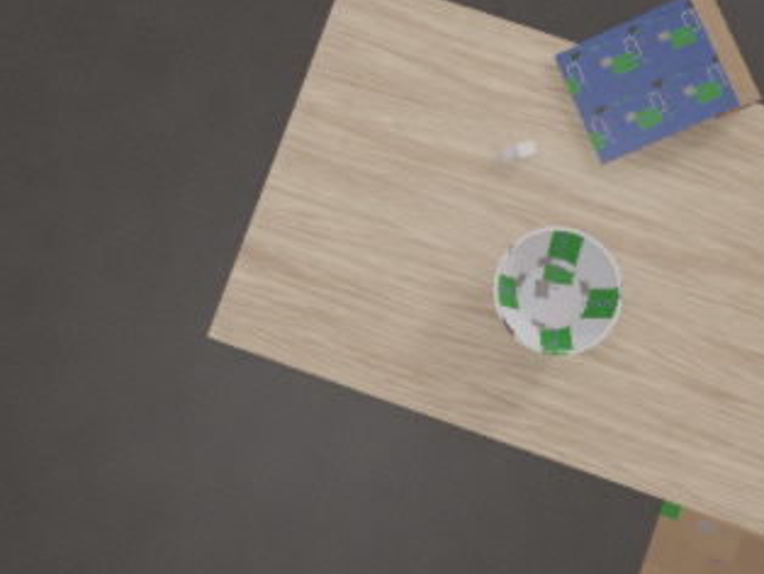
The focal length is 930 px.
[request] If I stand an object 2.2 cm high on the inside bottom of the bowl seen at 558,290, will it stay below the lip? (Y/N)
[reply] Y
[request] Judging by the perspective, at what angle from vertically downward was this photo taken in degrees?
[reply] 5
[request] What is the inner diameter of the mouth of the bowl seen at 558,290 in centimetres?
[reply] 10.7
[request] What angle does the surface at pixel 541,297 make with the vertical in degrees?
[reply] 90
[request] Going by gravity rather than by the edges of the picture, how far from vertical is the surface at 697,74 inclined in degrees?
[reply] 76
